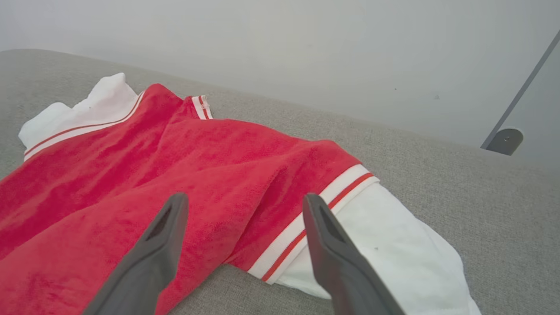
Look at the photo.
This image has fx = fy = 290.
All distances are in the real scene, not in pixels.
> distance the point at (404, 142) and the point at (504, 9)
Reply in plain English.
It comes to 23 cm.
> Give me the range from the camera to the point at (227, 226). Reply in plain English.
20 cm.
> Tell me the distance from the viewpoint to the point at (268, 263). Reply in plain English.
I'd estimate 20 cm.
